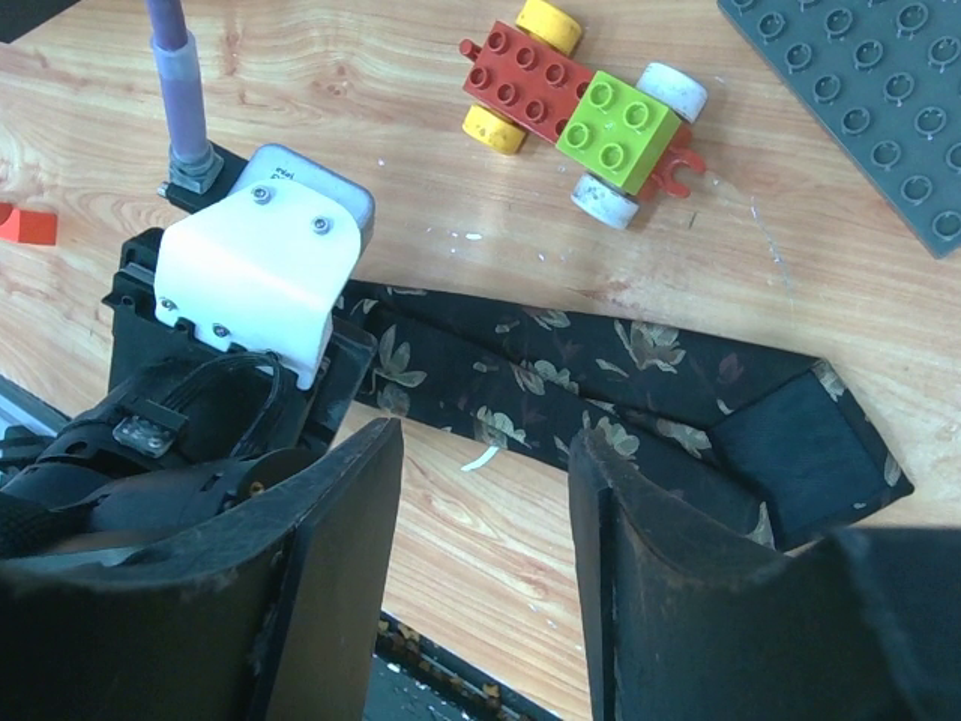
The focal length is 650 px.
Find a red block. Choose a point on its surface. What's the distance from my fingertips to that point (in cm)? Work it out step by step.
Where the fingertips would meet: at (481, 435), depth ≈ 14.9 cm
Red block: at (529, 81), depth ≈ 26.6 cm
Ahead = object depth − fingertip depth = 26.6 − 14.9 = 11.7 cm
Right of the fingertips ≈ 1.5 cm
Down from the fingertips ≈ -13.2 cm
Straight-line distance = √(ahead² + right² + down²) = √(11.7² + 1.5² + (-13.2)²) = 17.7 cm
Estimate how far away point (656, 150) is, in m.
0.235
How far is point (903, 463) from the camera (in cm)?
23.5
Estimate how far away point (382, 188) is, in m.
0.340
